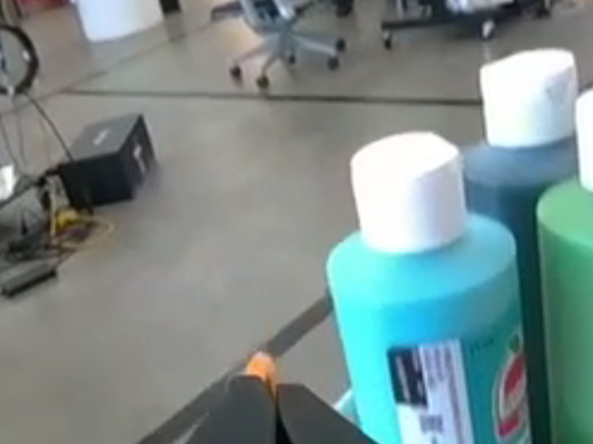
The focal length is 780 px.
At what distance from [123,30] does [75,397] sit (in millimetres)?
4152

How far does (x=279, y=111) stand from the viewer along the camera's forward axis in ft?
11.805

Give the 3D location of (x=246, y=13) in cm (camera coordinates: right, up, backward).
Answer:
(-26.9, 104.8, -400.3)

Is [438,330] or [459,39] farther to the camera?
[459,39]

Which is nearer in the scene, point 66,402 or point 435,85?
point 66,402

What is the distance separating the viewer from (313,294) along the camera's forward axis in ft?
7.087

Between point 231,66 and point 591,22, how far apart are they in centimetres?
181.5

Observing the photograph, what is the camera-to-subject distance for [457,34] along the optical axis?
160.52 inches

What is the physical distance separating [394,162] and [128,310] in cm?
215.2

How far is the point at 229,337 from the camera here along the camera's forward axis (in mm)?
2045

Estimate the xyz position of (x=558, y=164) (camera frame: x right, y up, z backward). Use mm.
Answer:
(76, 16, -242)

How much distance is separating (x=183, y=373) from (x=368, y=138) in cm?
147.3

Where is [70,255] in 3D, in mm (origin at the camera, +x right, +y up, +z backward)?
(-806, -119, -2694)

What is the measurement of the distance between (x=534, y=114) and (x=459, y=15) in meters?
3.949

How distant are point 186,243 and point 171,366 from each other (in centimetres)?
70.1

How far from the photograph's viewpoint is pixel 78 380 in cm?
198.4

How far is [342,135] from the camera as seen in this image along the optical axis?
10.459 ft

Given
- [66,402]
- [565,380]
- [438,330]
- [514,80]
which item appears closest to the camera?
[438,330]

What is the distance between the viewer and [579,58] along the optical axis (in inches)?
133.17

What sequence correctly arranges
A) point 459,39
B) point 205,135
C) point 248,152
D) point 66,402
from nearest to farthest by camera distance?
1. point 66,402
2. point 248,152
3. point 205,135
4. point 459,39

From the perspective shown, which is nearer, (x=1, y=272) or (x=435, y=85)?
(x=1, y=272)

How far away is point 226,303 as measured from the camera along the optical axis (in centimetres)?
220.4

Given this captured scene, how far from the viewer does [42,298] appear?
2438 millimetres
